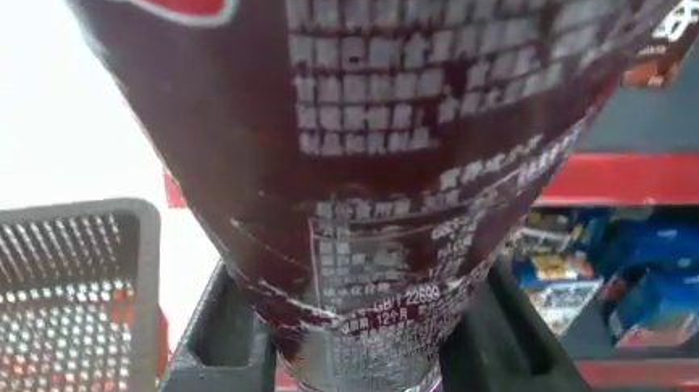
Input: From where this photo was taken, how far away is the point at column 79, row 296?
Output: 448 mm
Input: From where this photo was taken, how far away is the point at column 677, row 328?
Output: 605 mm
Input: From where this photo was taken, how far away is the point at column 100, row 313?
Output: 441 mm
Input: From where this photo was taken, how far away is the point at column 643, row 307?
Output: 602 mm
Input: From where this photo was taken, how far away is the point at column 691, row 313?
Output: 575 mm
